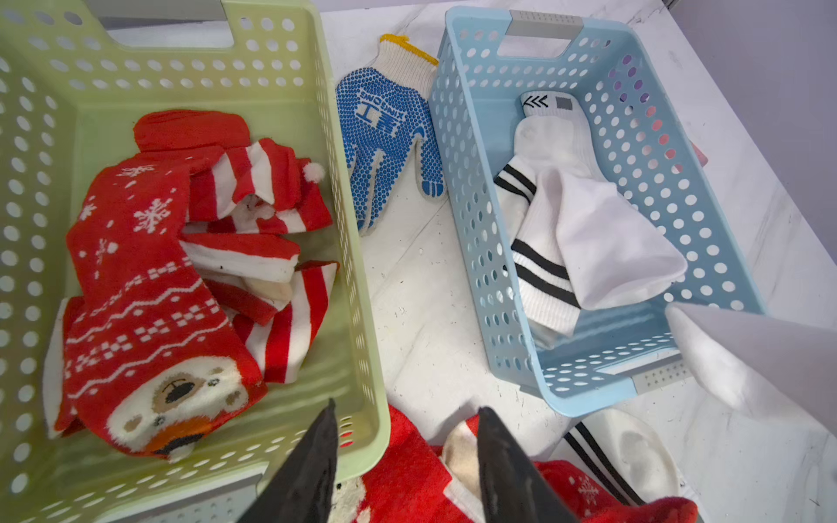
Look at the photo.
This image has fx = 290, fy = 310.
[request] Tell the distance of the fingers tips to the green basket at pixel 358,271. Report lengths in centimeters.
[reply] I'd put it at 9.2 cm.
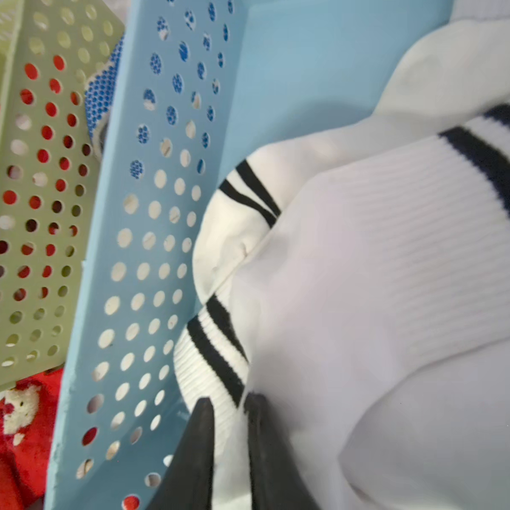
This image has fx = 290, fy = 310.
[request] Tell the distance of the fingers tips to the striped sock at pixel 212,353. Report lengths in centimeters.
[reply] I'd put it at 5.2 cm.
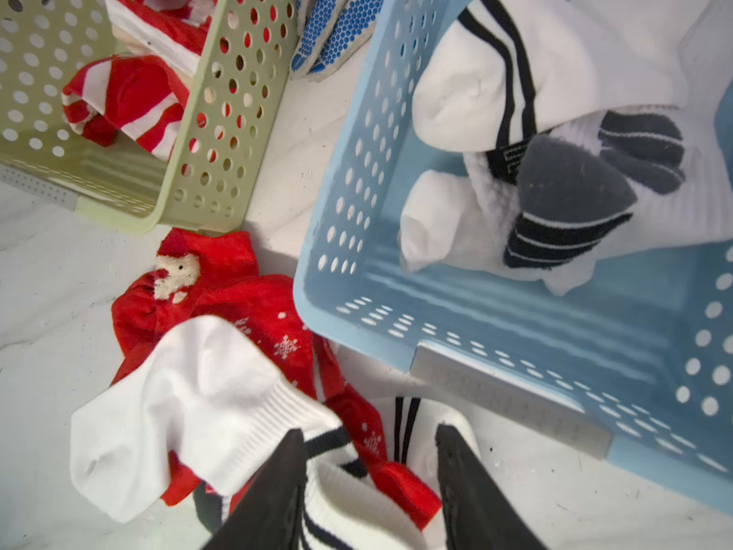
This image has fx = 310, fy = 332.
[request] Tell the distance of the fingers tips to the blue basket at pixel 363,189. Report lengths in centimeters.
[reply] I'd put it at 13.0 cm.
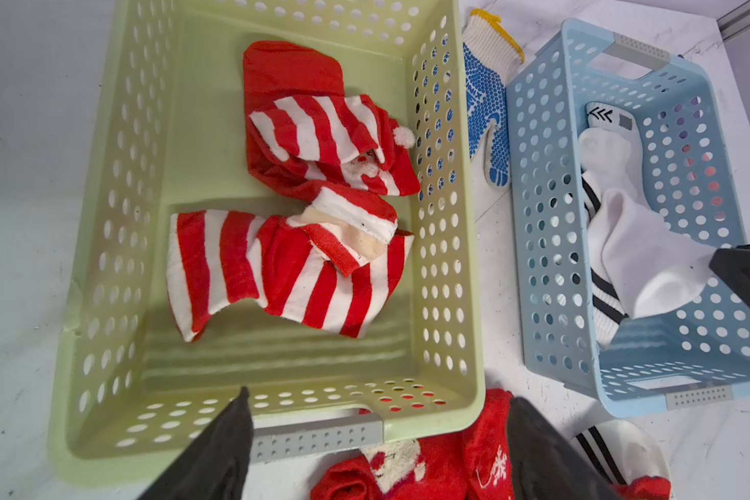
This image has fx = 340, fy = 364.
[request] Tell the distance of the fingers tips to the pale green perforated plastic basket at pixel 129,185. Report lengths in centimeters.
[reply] I'd put it at 18.8 cm.
